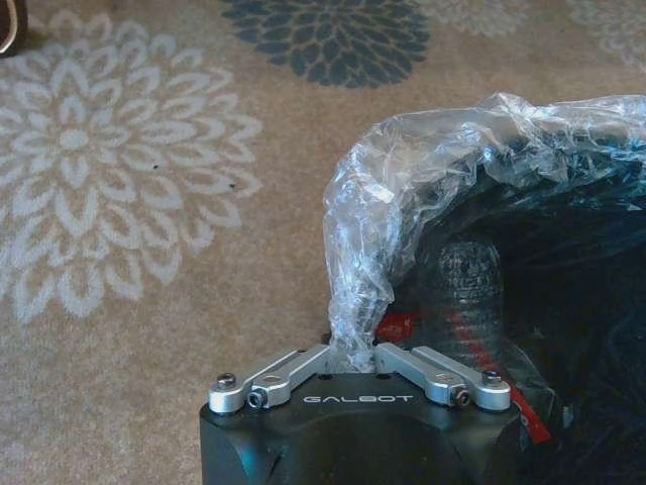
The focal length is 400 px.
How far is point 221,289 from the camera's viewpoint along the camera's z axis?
17.59 inches

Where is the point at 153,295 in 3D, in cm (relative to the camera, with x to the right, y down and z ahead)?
(-18.3, 5.0, 42.7)

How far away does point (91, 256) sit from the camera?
16.89 inches

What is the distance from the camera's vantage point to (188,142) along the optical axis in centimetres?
51.8

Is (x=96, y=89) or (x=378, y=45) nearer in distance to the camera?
(x=96, y=89)

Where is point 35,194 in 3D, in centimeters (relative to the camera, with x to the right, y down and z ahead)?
(-32.3, -6.1, 44.3)

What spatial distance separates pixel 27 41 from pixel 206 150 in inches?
11.06

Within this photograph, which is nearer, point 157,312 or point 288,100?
point 157,312

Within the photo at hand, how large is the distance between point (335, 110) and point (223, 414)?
1.757ft

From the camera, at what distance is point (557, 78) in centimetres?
77.8

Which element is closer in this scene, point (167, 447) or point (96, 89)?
point (167, 447)

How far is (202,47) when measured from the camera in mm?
595

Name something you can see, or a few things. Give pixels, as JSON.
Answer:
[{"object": "trash bin", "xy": [565, 231]}]

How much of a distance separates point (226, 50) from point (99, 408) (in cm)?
51.3

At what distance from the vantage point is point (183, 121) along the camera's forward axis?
530mm

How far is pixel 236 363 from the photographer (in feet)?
1.369

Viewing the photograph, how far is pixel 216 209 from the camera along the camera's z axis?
1.599ft

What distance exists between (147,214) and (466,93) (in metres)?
0.560
